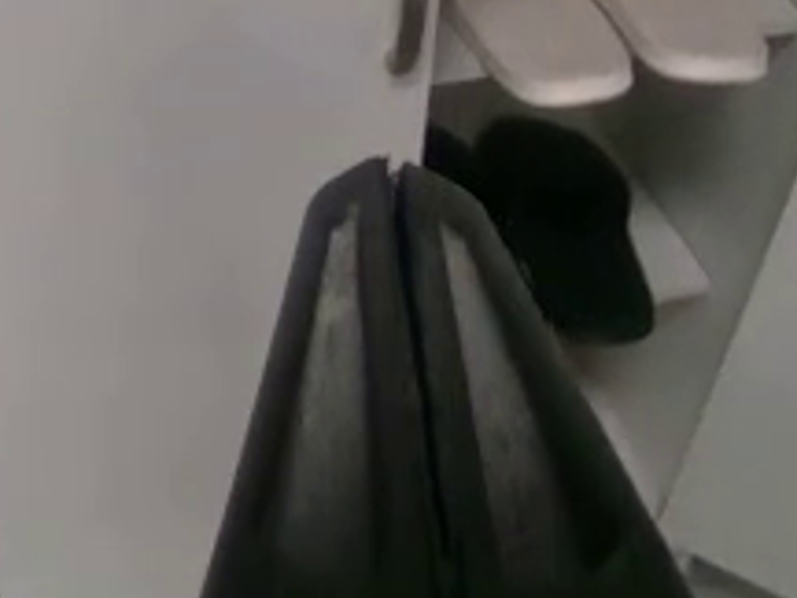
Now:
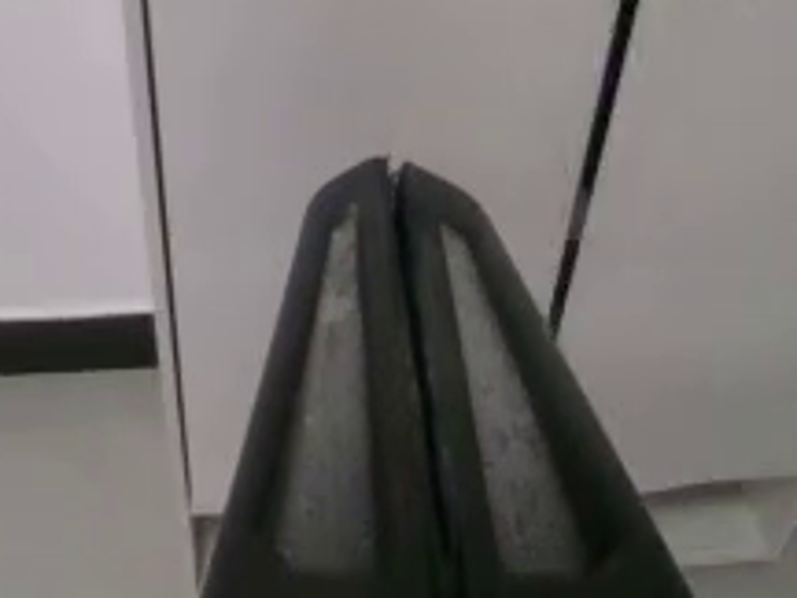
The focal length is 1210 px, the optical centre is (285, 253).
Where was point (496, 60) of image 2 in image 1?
[293, 203]
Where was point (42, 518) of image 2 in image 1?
out of view
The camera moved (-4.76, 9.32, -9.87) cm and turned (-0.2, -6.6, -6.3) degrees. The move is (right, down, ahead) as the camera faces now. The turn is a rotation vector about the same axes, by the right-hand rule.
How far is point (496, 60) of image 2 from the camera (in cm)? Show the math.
Match in image 1: (293, 203)
Lens distortion: small
Corrected for the turn = (293, 203) rotated by (0.2, 6.6, 6.3) degrees = (439, 207)
Shift in y = 207 - 60 = 147 px
Pixels from centre = 207 - 253 = -46 px
Depth = (focal length * move down - pixels from centre * move ahead) / shift = (1210 * 9.32 - (-46) * (-9.87)) / 147 = (11277.2 - 454.02) / 147 = 10823.18 / 147 = 73.6 cm
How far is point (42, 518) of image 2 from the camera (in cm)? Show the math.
Match in image 1: out of view, so can't triangulate
Estimated depth ~ 121.2 cm
